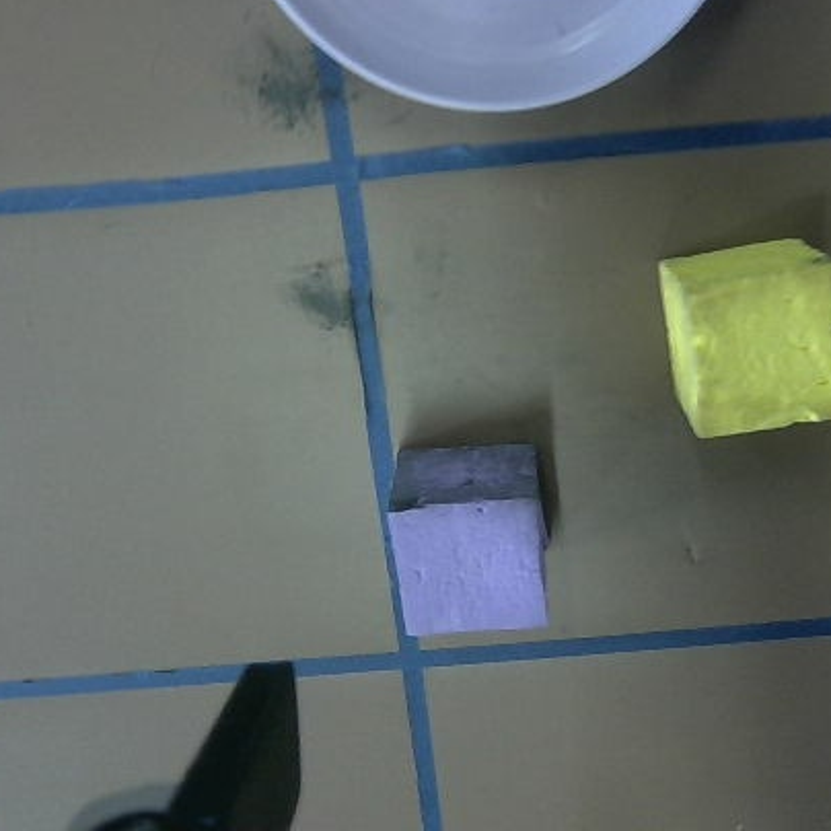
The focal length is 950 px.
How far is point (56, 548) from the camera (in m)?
0.445
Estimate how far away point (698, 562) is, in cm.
45.1
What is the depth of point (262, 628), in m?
0.457
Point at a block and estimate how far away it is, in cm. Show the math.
Location: (753, 307)
Edges: (744, 247), (769, 428)
Apparent size = sqrt((769 - 744)^2 + (428 - 247)^2) = 183 px
True size ≈ 7.5 cm
Distance from the camera = focal length * true size / apparent size = 950 * 7.5 / 183 = 38.9 cm
